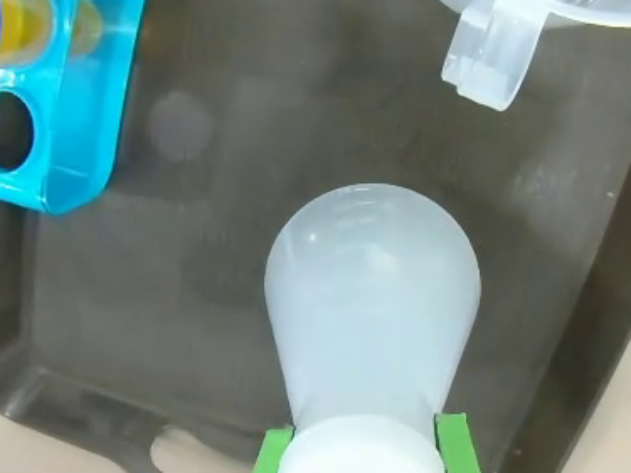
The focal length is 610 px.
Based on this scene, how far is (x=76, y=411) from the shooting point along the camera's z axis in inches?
11.22

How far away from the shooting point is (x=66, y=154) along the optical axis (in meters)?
0.214

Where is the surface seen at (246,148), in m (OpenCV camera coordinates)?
(-0.028, -0.036, 0.248)

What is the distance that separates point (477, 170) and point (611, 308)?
8.0cm

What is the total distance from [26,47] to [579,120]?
20.5 centimetres

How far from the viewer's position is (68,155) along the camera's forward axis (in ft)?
0.707

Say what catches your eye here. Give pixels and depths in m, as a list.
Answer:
- blue tube rack (73, 64): 0.198 m

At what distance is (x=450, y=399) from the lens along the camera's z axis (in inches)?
10.66

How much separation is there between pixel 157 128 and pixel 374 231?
10.7 cm

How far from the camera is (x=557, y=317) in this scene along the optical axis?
253mm

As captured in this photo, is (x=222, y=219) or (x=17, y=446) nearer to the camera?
(x=222, y=219)

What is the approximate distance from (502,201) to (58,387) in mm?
234

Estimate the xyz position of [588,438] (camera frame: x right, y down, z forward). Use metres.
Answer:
(0.137, 0.099, 0.273)

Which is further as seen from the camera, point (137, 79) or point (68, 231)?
point (68, 231)

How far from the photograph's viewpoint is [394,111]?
0.237 metres

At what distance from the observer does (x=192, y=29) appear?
0.236 m

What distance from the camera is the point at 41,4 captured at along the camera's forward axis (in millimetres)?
178

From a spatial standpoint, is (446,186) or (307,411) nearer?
(307,411)
